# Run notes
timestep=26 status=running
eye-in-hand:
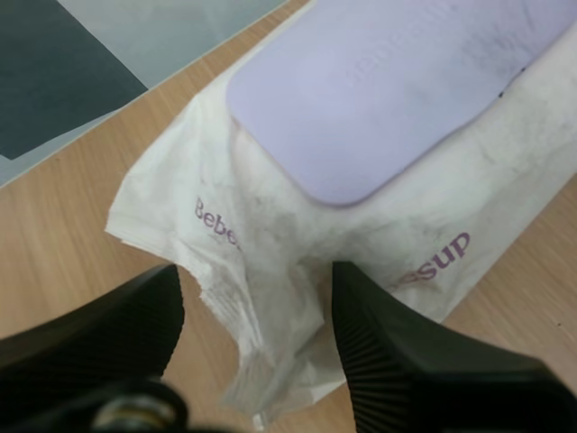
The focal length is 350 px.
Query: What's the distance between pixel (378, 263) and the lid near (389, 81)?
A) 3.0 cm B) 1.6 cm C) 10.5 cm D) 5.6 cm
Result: D
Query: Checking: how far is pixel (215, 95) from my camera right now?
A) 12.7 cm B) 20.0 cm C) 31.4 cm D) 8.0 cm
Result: A
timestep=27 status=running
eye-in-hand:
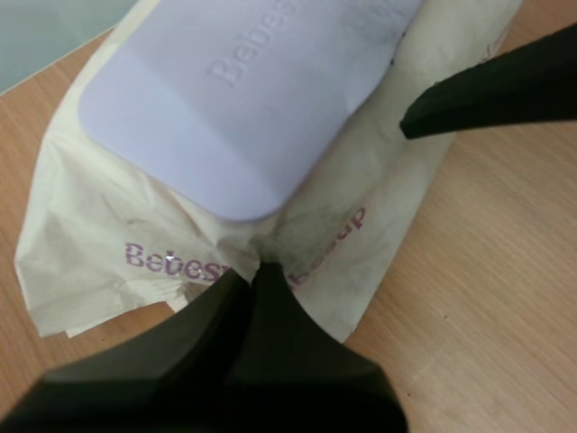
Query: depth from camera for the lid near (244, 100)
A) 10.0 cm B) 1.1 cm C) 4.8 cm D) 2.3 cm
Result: A
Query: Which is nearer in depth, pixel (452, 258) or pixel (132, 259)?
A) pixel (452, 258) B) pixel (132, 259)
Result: B
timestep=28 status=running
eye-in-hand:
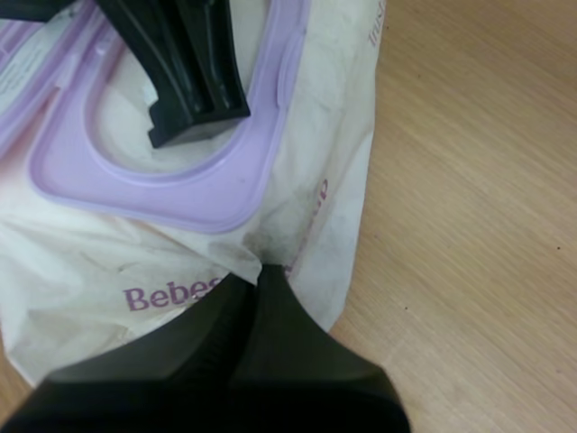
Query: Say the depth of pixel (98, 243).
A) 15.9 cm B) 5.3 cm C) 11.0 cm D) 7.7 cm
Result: C
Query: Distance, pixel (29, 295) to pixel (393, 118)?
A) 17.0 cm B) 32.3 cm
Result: A
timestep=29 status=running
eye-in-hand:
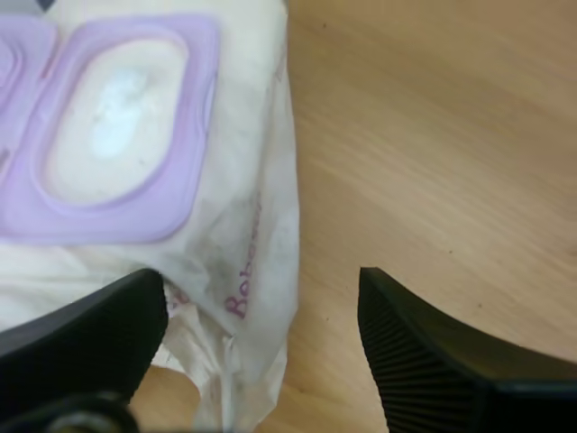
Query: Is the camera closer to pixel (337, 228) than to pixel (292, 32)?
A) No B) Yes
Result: B
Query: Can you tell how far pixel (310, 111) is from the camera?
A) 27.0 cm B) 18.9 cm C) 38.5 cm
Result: B
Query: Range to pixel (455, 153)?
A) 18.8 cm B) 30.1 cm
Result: A
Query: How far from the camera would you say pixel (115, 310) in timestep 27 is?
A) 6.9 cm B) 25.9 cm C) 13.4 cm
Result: C
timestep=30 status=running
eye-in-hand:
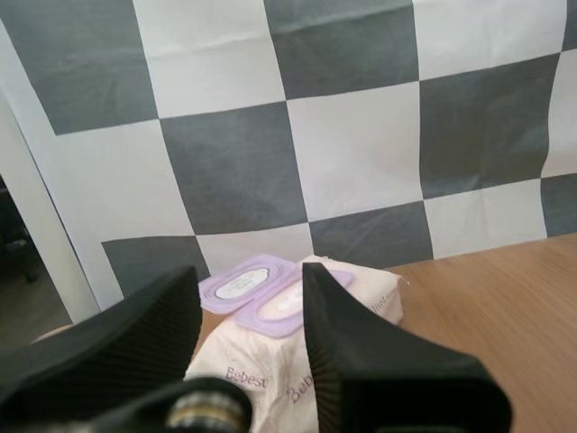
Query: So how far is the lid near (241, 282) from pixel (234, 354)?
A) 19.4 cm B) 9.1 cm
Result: B
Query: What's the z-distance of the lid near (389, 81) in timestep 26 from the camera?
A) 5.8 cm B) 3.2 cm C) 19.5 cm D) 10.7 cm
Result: D
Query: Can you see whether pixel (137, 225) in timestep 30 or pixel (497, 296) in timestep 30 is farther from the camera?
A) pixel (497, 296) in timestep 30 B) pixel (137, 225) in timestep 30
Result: B
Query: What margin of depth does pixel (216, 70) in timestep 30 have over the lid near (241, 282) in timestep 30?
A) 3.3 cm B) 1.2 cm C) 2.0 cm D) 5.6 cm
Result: D
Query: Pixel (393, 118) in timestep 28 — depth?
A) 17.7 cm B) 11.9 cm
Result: A
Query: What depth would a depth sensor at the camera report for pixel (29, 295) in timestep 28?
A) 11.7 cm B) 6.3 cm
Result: A
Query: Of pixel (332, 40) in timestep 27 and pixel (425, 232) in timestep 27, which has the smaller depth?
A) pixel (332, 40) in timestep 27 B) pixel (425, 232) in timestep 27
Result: A
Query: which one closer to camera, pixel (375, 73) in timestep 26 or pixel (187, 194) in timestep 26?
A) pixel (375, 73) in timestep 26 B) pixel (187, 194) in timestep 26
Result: A
